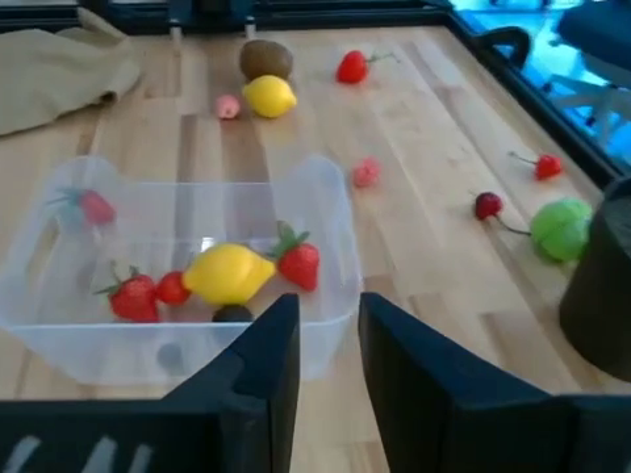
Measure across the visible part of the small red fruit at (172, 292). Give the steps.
Real span ~ 2.2 cm
Edges: (166, 275), (177, 304)
Apparent span = sqrt((177 - 166)**2 + (304 - 275)**2) = 31 px
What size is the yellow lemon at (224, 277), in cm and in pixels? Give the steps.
Real span ~ 4.6 cm
Edges: (204, 299), (250, 250)
Apparent span = sqrt((250 - 204)**2 + (299 - 250)**2) = 67 px
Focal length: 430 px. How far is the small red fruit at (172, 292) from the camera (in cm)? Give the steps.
Depth = focal length * real span / apparent span = 430 * 2.2 / 31 = 30.5 cm
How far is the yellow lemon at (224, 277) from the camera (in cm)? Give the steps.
Depth = focal length * real span / apparent span = 430 * 4.6 / 67 = 29.5 cm
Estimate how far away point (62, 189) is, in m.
0.297
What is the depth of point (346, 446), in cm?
25.4
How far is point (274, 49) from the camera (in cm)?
51.1
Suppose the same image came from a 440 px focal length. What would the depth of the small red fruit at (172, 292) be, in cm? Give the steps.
Depth = focal length * real span / apparent span = 440 * 2.2 / 31 = 31.2 cm
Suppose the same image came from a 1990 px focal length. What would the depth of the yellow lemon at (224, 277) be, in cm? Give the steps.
Depth = focal length * real span / apparent span = 1990 * 4.6 / 67 = 136.6 cm
